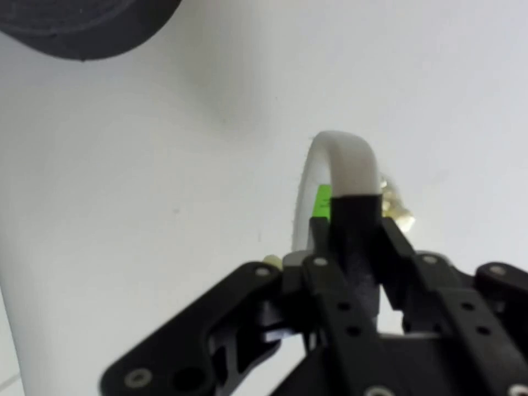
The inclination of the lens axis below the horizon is 88 degrees.
